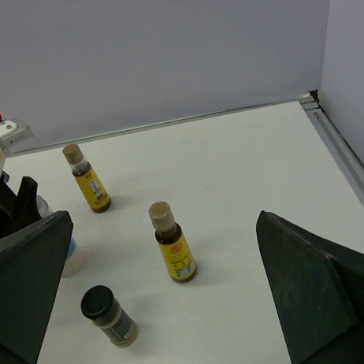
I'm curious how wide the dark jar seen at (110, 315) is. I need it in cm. About 3.5 cm.
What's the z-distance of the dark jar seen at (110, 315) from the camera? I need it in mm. About 361 mm.
